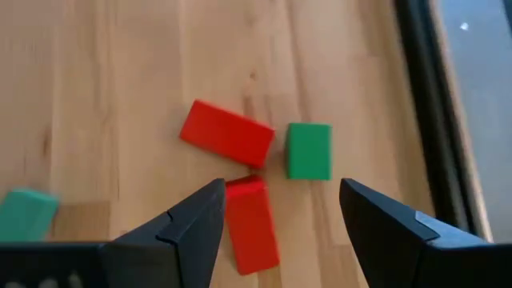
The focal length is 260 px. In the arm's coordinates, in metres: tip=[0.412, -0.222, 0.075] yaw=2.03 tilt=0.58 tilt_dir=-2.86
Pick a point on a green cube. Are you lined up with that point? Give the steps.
Green cube: at (310, 150)
Going straight down, the gripper lands at: (266, 192)
Offset right in the image ~ 0.029 m
Offset up in the image ~ 0.028 m
Image right, in the arm's axes = (cos(yaw), sin(yaw)) = (cos(2.03), sin(2.03)) = (-0.443, 0.896)
Image up, in the arm's axes = (-sin(yaw), cos(yaw)) = (-0.896, -0.443)
Move = offset right * image right + offset up * image up = 0.029 * (-0.443, 0.896) + 0.028 * (-0.896, -0.443) = (-0.038, 0.014) m
Target = tip + move = (0.412, -0.222) + (-0.038, 0.014) = (0.374, -0.208) m
Distance to move = sqrt((-0.038)**2 + 0.014**2) = 0.040 m
Lined up (within 0.02 m)? 0.040 >= 0.02, so no
